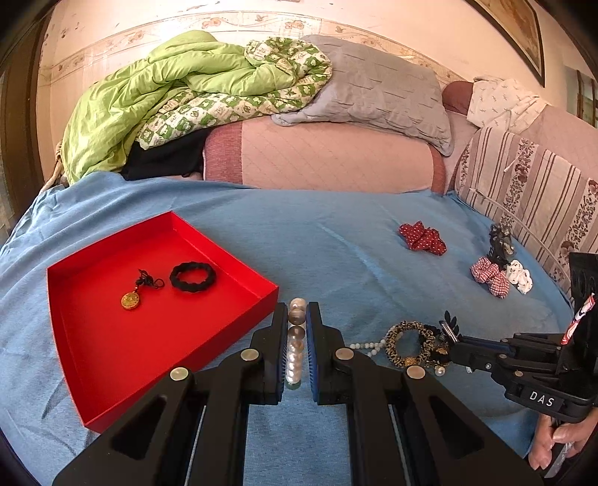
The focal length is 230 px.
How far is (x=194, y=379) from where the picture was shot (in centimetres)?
6.6

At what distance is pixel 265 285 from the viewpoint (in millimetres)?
245

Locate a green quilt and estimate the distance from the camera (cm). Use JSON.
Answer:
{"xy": [168, 94], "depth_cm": 46.0}

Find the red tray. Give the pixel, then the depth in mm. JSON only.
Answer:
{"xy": [112, 337], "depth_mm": 171}

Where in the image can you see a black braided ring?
(193,277)

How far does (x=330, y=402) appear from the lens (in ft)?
0.22

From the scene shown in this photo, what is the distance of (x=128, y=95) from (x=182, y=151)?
245mm

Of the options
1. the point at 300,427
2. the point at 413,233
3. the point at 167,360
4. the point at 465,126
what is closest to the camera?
the point at 300,427

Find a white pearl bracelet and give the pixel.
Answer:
(295, 351)

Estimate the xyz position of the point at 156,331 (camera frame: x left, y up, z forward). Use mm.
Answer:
(147, -85, 196)

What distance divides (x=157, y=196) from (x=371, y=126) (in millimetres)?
610

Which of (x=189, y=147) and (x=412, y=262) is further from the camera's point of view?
(x=189, y=147)

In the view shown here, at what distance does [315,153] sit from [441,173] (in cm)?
49.6

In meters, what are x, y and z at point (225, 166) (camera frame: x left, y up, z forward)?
(0.181, 0.210, 0.536)

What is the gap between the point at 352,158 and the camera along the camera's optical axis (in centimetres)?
59.2

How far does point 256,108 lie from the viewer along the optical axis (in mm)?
495

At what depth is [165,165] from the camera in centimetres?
51.5

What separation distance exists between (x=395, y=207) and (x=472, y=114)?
1.879ft

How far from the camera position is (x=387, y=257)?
36.1cm

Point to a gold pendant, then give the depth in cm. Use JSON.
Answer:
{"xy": [131, 300], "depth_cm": 21.2}

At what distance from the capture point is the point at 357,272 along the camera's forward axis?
324 millimetres

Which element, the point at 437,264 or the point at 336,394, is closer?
the point at 336,394
